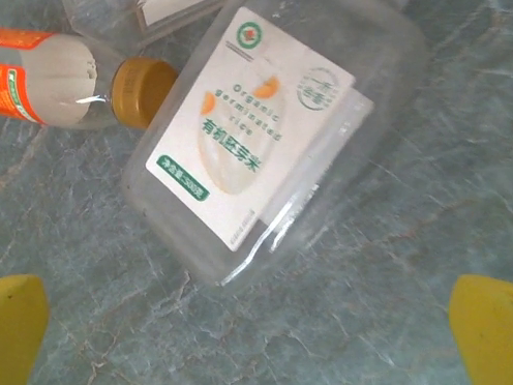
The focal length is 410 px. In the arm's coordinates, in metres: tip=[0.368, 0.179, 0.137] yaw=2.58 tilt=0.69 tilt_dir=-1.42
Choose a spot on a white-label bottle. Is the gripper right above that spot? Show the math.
White-label bottle: pixel (273, 125)
Spot straight below the gripper: (363, 224)
Gap right in the image ~ -0.024 m
Gap up in the image ~ 0.045 m
Image right, in the arm's axes = (cos(yaw), sin(yaw)) = (cos(2.58), sin(2.58)) = (-0.846, 0.533)
Image up, in the arm's axes = (-sin(yaw), cos(yaw)) = (-0.533, -0.846)
Move = gap right * image right + gap up * image up = -0.024 * (-0.846, 0.533) + 0.045 * (-0.533, -0.846) = (-0.004, -0.051) m
Goal = tip + move = (0.368, 0.179) + (-0.004, -0.051) = (0.364, 0.128) m
Length of the move = sqrt((-0.004)**2 + (-0.051)**2) = 0.051 m
Lined up (within 0.02 m)? 0.051 >= 0.02, so no
